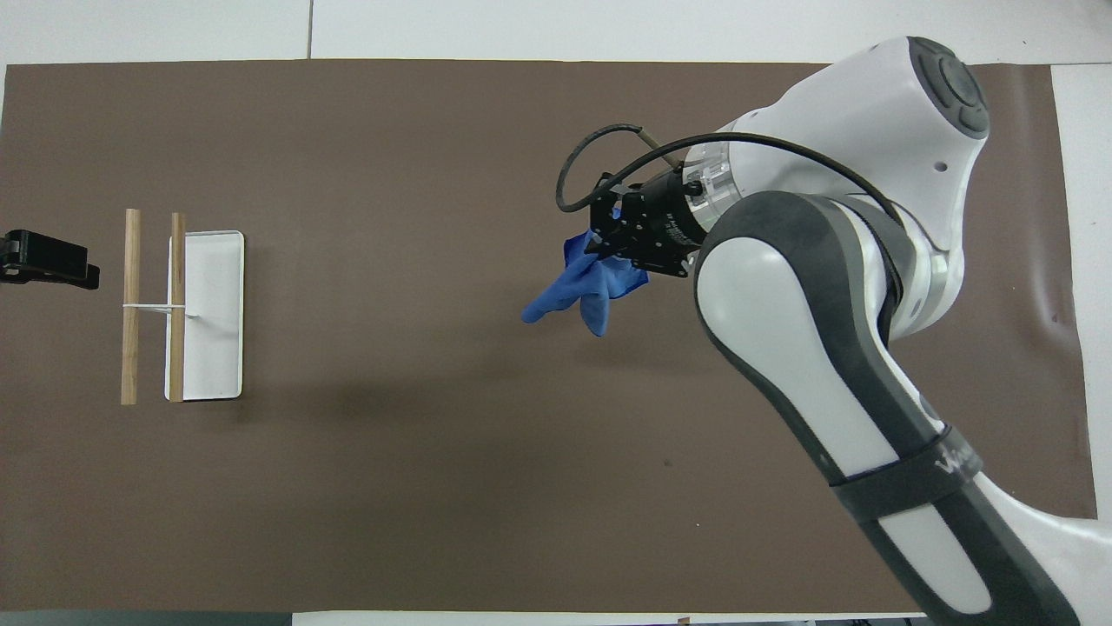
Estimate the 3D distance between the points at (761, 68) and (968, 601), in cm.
80.5
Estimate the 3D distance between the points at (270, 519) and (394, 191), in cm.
49.0
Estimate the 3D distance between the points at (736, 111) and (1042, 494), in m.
0.687
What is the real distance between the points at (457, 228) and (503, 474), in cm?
36.0
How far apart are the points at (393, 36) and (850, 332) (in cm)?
85.4
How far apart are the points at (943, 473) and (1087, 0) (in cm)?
106.5
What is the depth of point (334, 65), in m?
0.896
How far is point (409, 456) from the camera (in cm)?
83.7
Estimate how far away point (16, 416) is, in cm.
84.3
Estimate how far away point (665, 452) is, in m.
0.838
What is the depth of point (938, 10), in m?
0.914
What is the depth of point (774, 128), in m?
0.382
